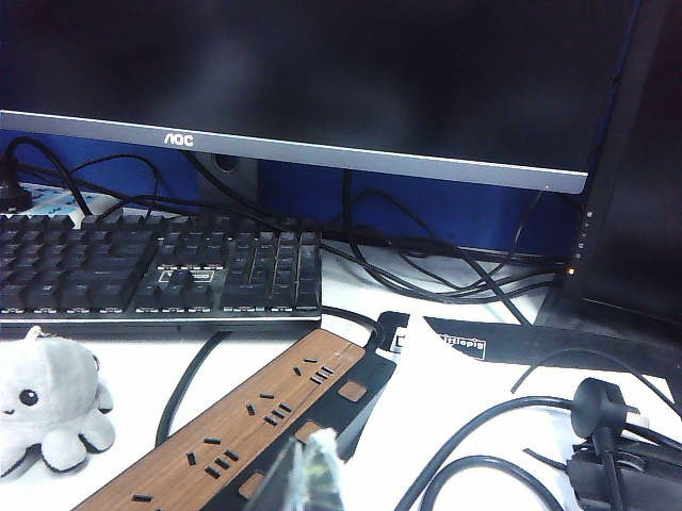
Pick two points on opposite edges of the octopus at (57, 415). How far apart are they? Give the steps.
True span ≈ 7.2 cm
Opposite edges: (57, 338), (57, 472)
Span in pixels = 472 - 338 = 134 px
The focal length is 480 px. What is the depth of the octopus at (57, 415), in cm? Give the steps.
Depth = focal length · true span / span in pixels = 480 · 7.2 / 134 = 25.8 cm
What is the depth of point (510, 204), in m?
0.538
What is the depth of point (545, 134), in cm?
34.7
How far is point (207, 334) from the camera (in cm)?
38.8
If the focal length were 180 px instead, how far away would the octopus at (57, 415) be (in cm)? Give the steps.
Depth = focal length · true span / span in pixels = 180 · 7.2 / 134 = 9.7 cm
